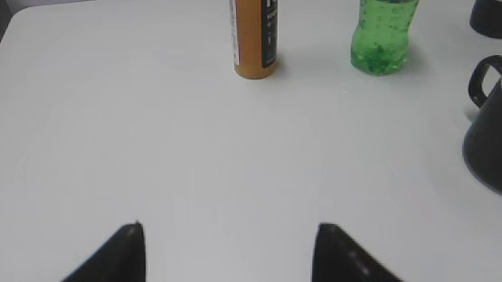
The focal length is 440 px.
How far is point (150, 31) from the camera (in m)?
0.551
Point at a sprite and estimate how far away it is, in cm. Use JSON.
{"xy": [388, 6], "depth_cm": 41.1}
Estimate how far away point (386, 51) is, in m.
0.448
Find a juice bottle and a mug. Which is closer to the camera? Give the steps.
Juice bottle: at (252, 12), depth ≈ 42.3 cm
Mug: at (488, 120), depth ≈ 34.2 cm
Depths: 34.2 < 42.3
Closer to the camera: mug
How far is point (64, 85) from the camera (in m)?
0.486
